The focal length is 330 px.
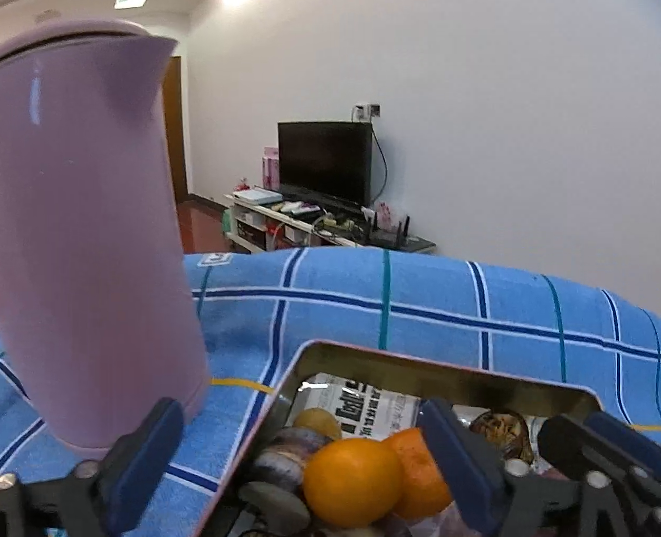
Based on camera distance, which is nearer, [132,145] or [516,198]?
[132,145]

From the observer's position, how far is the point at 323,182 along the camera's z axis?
1.843m

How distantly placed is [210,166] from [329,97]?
2.075m

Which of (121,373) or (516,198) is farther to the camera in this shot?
(516,198)

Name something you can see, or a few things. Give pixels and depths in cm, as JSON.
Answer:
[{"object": "tall lilac jug", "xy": [73, 238], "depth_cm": 10.1}, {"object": "orange", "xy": [352, 483], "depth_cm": 9.5}, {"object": "metal tin", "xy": [442, 372], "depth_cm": 17.6}]

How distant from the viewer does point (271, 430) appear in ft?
0.466

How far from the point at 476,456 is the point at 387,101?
174.3 centimetres

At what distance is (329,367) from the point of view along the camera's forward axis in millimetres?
195

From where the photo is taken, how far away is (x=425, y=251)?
4.927ft

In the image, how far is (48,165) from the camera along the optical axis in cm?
8.4

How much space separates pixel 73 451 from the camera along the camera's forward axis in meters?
0.127

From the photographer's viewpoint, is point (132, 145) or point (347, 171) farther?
point (347, 171)

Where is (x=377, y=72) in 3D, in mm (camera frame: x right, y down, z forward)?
(271, -1065, 1499)

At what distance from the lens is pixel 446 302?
9.35 inches

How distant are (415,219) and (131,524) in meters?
1.652

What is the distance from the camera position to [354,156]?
1610 millimetres

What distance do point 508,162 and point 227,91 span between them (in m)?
2.657

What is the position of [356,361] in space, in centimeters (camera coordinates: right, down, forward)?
(1.6, 5.5, 18.8)
